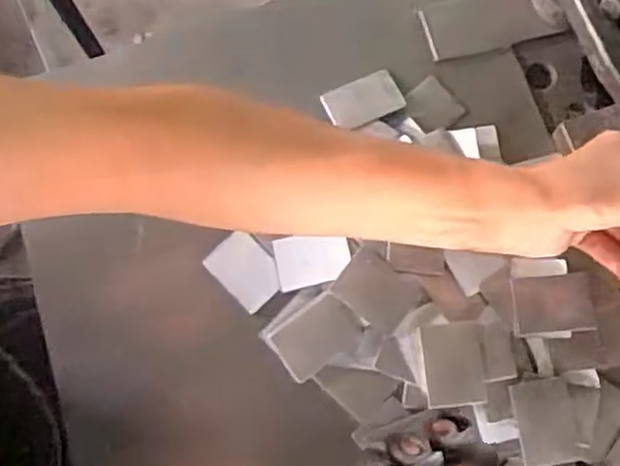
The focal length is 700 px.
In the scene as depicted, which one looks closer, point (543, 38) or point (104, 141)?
point (104, 141)

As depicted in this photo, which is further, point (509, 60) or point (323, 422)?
point (323, 422)

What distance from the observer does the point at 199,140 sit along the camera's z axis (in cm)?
31.6

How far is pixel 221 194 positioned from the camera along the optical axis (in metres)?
0.32

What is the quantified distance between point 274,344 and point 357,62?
19.6 cm

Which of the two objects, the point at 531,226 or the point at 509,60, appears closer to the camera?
the point at 531,226

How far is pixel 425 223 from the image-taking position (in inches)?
13.27

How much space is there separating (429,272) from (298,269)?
8.1cm

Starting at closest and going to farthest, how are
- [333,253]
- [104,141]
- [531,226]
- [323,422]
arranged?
[104,141], [531,226], [333,253], [323,422]

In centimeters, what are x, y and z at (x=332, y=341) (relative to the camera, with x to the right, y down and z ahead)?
(1.4, 6.5, 42.2)

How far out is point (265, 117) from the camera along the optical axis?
0.32 m

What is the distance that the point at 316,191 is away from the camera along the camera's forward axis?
326mm

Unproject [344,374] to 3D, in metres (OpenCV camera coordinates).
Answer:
(0.021, 0.087, 0.428)

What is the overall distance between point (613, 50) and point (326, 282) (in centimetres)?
22.9

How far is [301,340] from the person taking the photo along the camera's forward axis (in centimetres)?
42.7

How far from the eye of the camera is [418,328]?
423 millimetres

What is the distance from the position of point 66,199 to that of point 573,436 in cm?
30.9

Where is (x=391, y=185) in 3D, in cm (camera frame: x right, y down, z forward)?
(3.9, -2.3, 32.8)

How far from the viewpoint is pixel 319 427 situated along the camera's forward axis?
0.54 metres

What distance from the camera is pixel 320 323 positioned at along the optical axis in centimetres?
42.7

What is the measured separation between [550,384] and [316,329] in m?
0.14

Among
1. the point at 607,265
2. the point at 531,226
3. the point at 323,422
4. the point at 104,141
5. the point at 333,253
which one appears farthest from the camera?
the point at 323,422

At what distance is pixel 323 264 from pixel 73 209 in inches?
6.51
